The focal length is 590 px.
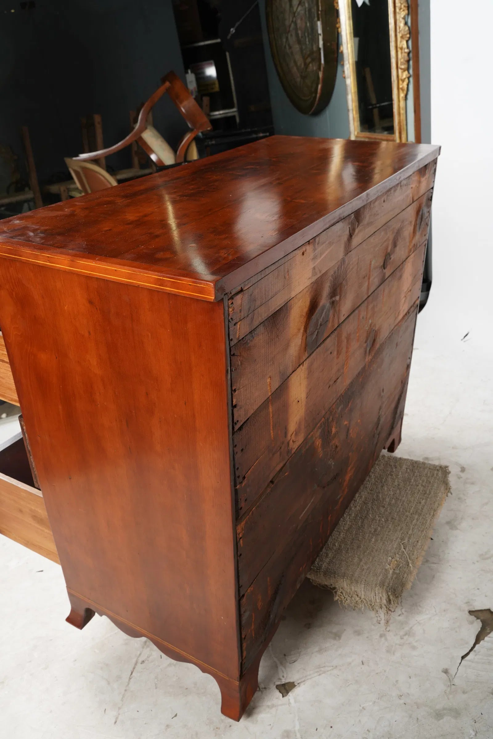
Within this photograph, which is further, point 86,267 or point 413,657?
point 413,657

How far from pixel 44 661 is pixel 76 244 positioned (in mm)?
1233

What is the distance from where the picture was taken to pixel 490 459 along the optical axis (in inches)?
92.1

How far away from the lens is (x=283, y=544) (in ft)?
4.71

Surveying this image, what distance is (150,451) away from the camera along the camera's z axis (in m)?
1.20

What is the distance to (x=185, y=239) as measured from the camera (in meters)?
1.10

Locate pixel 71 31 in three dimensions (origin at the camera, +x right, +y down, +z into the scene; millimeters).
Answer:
(-1308, -2535, 4434)

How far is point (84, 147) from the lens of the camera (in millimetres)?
4707

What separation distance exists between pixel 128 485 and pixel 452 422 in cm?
173

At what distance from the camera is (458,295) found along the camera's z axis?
3270mm

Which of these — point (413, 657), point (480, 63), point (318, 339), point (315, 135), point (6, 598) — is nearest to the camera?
point (318, 339)

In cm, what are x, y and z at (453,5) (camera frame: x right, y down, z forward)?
(95, -167, 271)

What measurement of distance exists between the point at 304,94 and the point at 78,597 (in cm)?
401

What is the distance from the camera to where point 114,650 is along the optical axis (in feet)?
5.58

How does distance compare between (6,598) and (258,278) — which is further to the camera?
(6,598)

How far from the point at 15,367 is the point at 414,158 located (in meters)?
1.18

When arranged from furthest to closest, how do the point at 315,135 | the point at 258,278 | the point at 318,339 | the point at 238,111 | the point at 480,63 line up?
the point at 238,111 → the point at 315,135 → the point at 480,63 → the point at 318,339 → the point at 258,278

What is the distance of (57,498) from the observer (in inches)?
59.1

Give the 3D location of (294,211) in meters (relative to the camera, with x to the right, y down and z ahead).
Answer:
(0.10, -0.32, 1.21)

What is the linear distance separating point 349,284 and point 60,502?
91 cm

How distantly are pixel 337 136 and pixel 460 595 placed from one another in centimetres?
342

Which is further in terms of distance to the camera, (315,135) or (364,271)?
(315,135)

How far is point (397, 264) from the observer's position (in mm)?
1772
